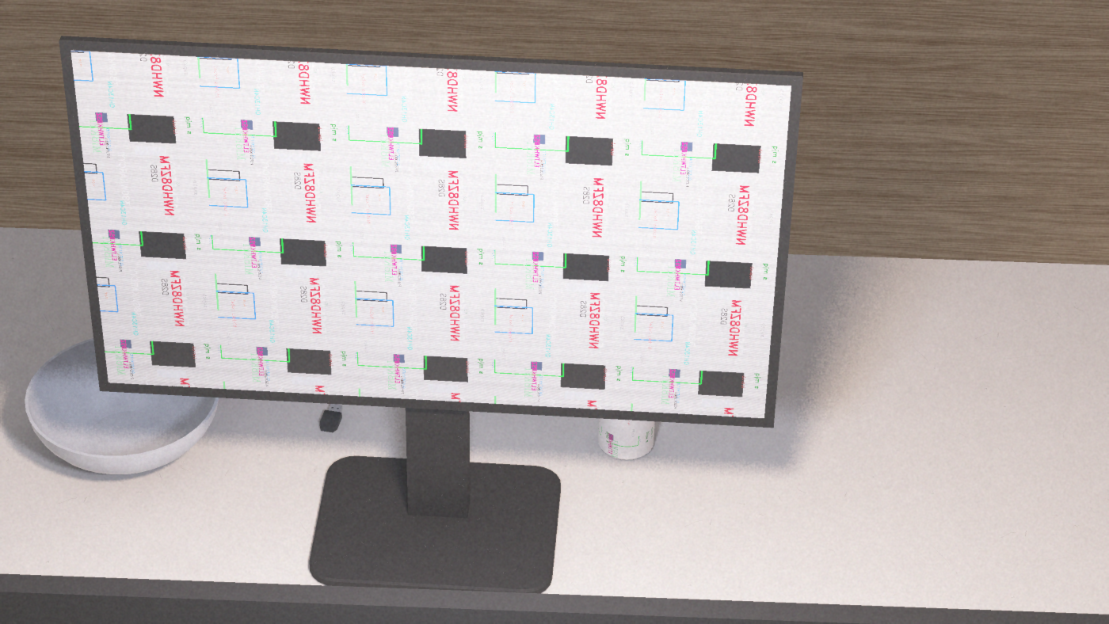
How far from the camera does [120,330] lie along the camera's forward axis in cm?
241.0

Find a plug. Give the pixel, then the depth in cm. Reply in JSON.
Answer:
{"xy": [331, 418], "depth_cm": 264.6}

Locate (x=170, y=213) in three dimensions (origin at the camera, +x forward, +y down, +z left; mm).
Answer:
(2326, -83, 324)

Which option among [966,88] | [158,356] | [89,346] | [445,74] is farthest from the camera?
[966,88]

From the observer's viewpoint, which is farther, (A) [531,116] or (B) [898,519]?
(B) [898,519]

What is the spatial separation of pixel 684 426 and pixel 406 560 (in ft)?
1.074

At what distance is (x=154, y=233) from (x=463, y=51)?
2.271 m

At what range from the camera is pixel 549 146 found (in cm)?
225.8

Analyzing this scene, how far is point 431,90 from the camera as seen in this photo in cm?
223.1

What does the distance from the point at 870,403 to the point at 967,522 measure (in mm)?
184

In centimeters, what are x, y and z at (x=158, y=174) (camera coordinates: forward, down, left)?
(230.2, -11.5, 33.1)

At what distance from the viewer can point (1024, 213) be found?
4244 millimetres

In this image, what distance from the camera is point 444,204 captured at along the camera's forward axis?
2.301 m

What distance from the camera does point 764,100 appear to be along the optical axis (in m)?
2.215

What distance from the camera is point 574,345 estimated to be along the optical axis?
2.387 meters

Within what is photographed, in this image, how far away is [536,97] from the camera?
7.309 feet

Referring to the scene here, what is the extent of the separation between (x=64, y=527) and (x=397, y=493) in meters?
0.306
